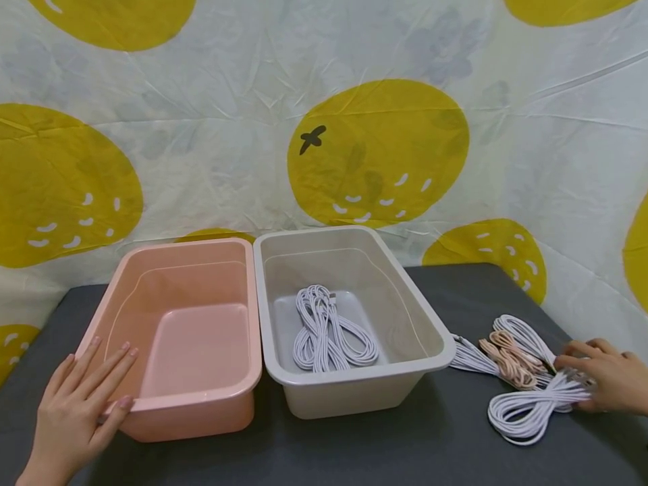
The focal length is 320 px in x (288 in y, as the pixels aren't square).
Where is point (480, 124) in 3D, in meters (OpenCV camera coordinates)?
(0.264, -0.225, 0.588)

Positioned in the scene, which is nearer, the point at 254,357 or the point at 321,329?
the point at 254,357

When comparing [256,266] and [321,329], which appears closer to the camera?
[256,266]

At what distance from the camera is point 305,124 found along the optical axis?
21.84 inches

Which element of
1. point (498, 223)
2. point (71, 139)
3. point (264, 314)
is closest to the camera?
point (264, 314)

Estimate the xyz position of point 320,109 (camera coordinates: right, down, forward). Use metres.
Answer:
(-0.006, -0.252, 0.541)

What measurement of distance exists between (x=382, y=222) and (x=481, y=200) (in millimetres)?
198

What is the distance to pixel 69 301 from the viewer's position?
67.4 centimetres

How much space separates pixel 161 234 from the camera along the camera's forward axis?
2.172ft

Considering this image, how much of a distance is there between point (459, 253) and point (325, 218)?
0.334m

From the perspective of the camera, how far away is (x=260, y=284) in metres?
0.471

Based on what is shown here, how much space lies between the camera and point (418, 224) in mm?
732

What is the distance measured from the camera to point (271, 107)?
0.527 m

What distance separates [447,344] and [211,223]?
50.5 centimetres

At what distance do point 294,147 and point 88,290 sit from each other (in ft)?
2.044

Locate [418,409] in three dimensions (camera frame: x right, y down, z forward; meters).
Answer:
(0.139, 0.277, 0.502)

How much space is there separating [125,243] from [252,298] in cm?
40.6

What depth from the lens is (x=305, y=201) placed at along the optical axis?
664 millimetres

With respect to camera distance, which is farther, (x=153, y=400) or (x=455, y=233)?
(x=455, y=233)

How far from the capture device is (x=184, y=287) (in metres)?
0.615

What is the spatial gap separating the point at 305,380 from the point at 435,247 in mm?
530

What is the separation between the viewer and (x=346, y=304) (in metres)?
0.659

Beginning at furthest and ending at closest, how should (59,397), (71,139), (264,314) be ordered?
(71,139)
(264,314)
(59,397)
